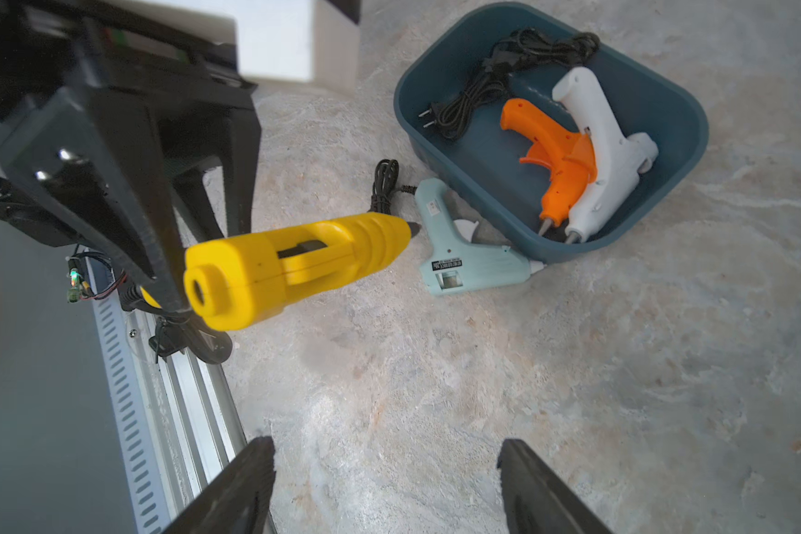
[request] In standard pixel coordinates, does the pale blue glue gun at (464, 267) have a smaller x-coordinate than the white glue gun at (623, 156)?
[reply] yes
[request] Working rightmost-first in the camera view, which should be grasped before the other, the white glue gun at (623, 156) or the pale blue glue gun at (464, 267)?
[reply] the white glue gun
